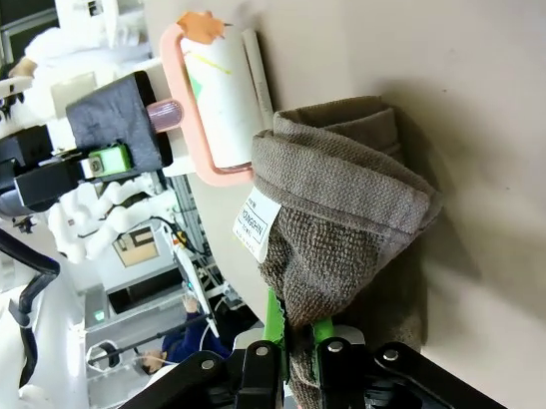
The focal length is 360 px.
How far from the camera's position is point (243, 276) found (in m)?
0.60

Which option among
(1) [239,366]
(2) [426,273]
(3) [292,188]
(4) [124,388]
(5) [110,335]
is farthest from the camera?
(5) [110,335]

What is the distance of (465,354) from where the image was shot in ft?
0.58

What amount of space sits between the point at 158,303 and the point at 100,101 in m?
4.69

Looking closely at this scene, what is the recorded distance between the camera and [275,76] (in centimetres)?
26.7

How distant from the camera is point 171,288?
15.938 ft

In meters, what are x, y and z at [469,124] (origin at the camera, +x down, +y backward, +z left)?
(-0.033, -0.133, -0.081)

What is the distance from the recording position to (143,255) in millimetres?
2972

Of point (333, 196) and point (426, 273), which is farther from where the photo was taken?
point (426, 273)

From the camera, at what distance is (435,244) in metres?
0.18

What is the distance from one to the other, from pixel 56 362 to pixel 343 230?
4.15 metres

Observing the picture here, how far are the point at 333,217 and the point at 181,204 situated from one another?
1.97 metres

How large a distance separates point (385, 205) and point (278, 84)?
0.608ft

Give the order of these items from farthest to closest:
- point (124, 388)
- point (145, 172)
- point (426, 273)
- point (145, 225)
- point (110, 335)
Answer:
1. point (110, 335)
2. point (124, 388)
3. point (145, 225)
4. point (145, 172)
5. point (426, 273)

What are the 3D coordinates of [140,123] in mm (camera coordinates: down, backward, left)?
(-67, -284, 111)

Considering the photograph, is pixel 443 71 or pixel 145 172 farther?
pixel 145 172

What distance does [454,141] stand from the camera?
0.471ft

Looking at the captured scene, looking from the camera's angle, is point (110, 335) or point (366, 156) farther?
point (110, 335)

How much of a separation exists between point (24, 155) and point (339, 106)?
324 mm

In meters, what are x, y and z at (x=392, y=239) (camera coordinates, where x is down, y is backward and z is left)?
(0.011, -0.112, -0.038)

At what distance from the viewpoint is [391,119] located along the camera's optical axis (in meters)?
0.15

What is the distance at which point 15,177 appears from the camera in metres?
0.30

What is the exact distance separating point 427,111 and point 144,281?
5290mm
